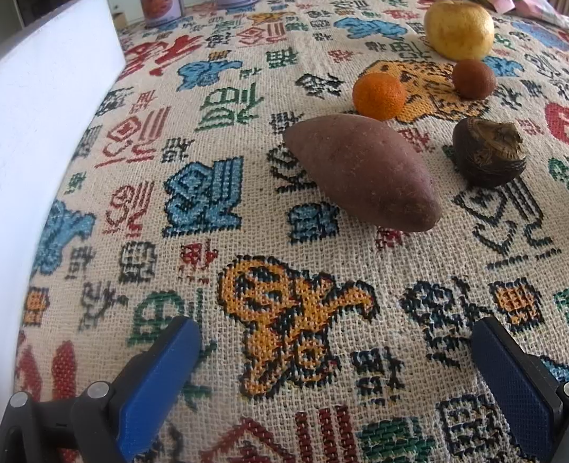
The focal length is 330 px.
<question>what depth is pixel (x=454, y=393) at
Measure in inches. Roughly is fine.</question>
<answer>4 in</answer>
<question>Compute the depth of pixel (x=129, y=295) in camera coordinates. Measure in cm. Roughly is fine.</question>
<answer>13 cm</answer>
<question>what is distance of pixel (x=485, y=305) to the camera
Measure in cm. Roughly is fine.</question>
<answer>11 cm</answer>
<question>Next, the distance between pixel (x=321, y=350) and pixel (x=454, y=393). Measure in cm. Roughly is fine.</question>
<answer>5 cm</answer>
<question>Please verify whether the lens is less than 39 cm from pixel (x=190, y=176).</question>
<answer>Yes</answer>
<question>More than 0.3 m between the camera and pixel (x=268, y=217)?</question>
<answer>No</answer>
